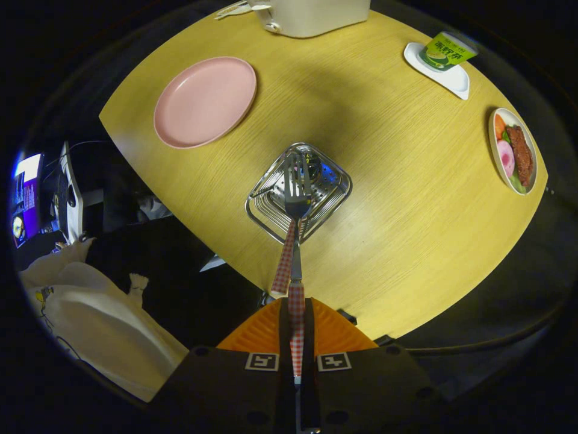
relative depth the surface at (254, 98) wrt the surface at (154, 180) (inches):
-2.6
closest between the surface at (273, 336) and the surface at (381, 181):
surface at (273, 336)
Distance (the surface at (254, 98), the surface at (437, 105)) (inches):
11.5
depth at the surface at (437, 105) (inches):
7.7
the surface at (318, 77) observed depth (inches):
8.8
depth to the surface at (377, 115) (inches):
8.9
